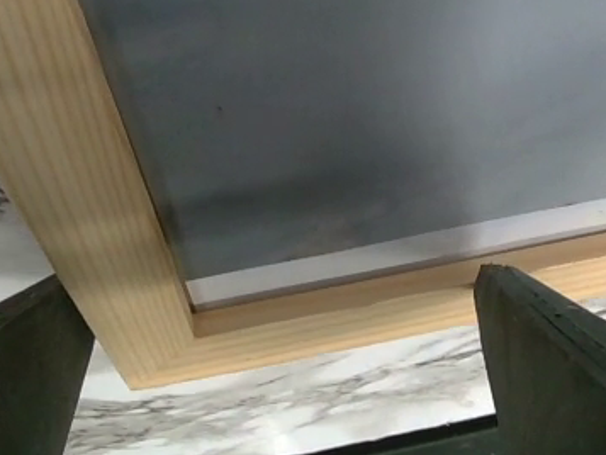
which is deeper the spot at pixel (255,128) or the spot at pixel (318,404)

The spot at pixel (318,404).

the depth at the spot at pixel (499,277)? (Unit: mm)

132 mm.

Please report the distance between the lens and the spot at pixel (576,119). (Unit: mm)

136 mm.

